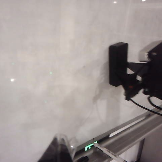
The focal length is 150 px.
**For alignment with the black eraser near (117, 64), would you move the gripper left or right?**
Right

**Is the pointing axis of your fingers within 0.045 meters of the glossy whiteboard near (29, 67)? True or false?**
False

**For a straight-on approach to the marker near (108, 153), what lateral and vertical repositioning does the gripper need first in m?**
Right: 0.118 meters, down: 0.345 meters

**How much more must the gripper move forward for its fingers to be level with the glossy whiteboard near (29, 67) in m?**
Approx. 0.227 meters

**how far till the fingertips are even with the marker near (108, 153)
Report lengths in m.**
Approx. 0.243 meters

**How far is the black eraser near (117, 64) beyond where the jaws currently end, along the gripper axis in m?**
Approx. 0.337 meters

